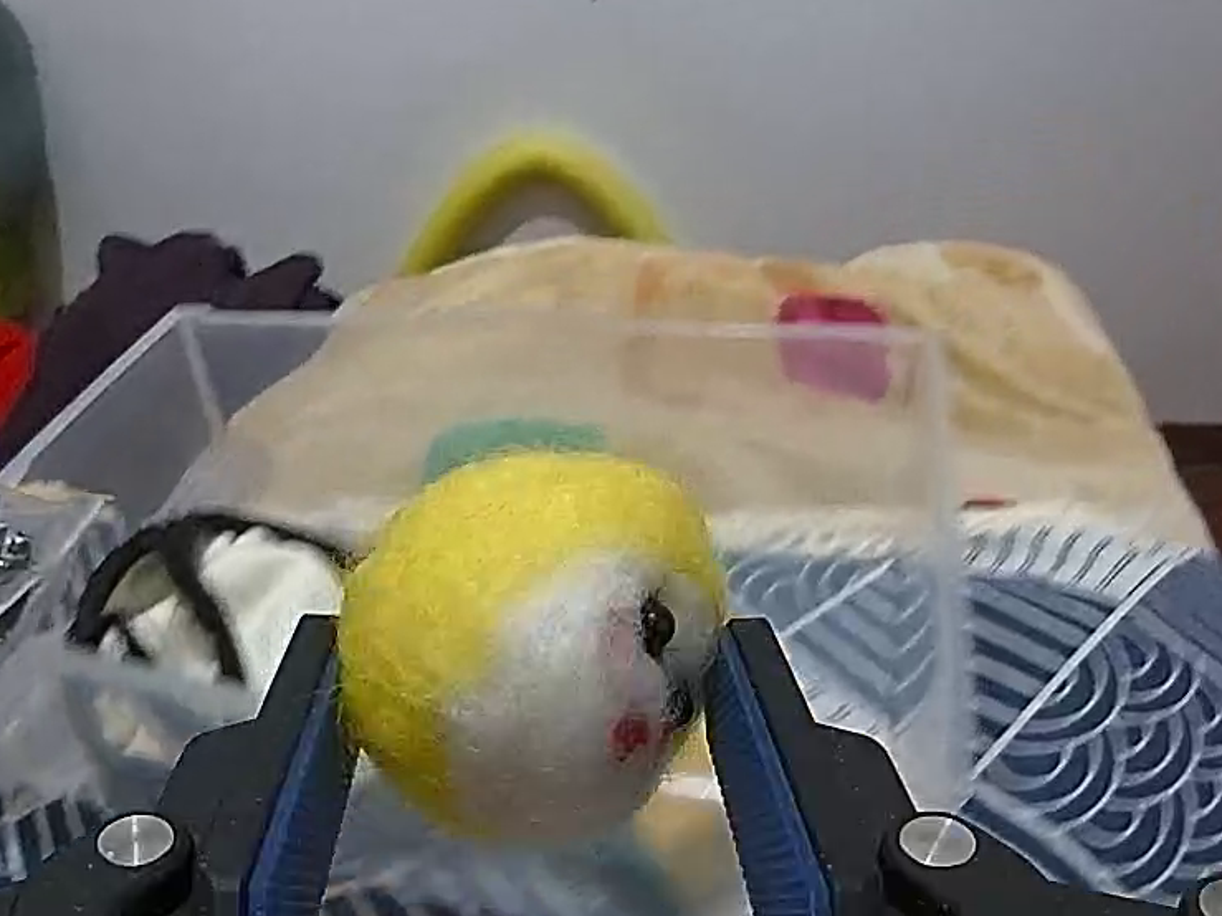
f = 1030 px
### Confirm or deny: the yellow ball is wider than 20 millimetres.
yes

### Is the yellow ball nearer to the camera than the blue-and-white patterned cloth, or the other way round?
yellow ball

